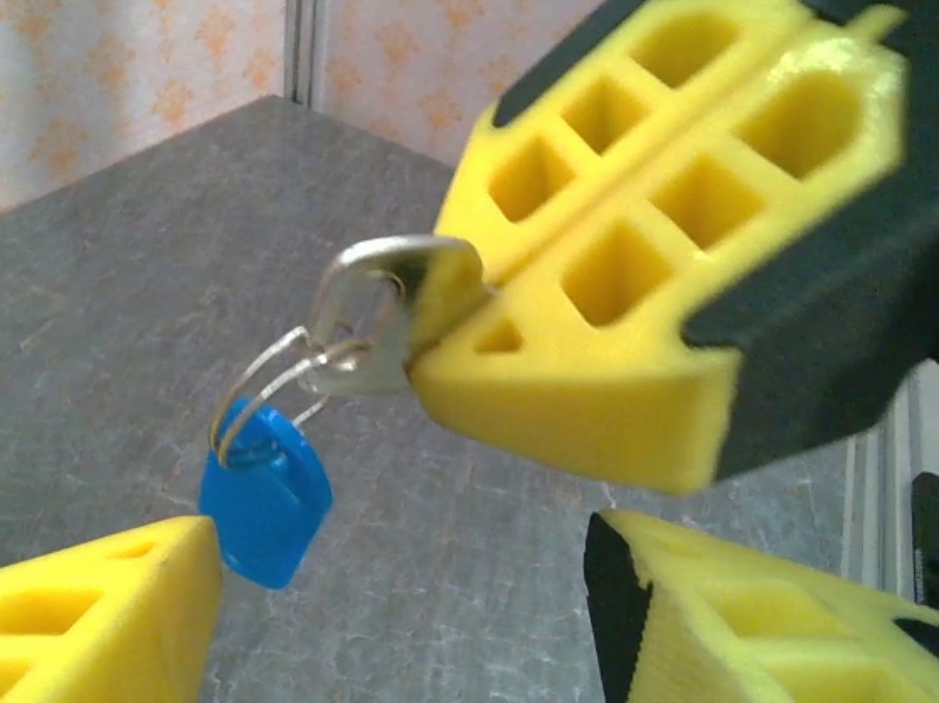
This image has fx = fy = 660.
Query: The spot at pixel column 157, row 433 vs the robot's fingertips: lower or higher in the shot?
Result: higher
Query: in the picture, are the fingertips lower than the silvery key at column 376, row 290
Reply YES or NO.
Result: YES
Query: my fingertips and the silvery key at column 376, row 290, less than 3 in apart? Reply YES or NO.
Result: YES
